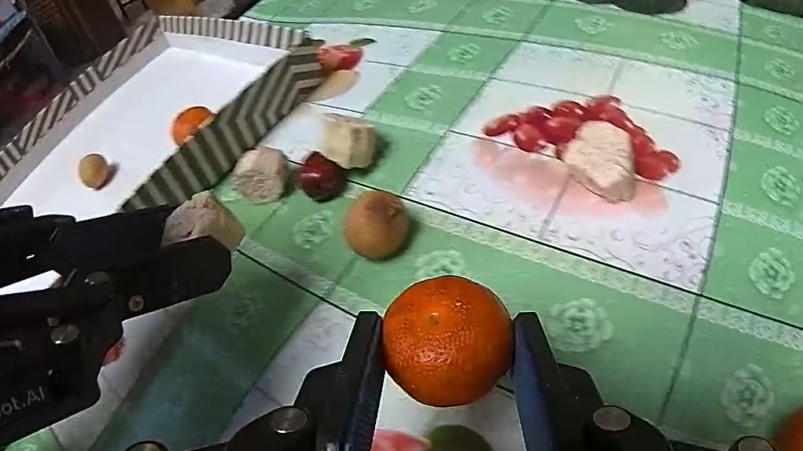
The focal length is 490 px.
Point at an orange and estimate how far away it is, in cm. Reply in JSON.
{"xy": [444, 329], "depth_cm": 11.0}
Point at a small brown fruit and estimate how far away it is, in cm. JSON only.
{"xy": [95, 170], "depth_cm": 27.5}
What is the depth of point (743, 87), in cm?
23.0
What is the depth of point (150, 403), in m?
0.175
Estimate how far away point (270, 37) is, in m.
0.317
